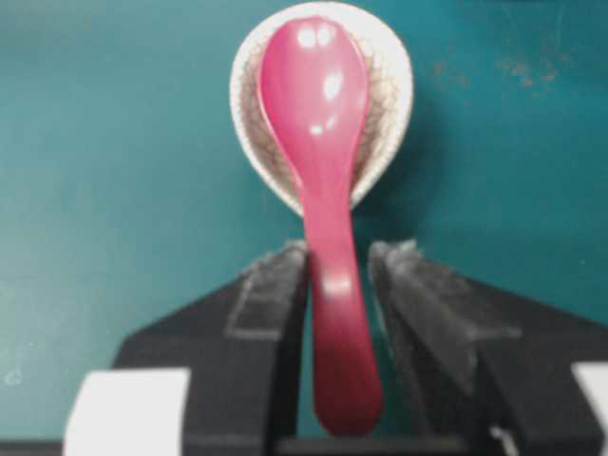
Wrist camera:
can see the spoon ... yes
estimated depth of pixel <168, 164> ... 23.1 centimetres
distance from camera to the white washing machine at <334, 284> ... no white washing machine visible
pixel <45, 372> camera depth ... 19.3 centimetres
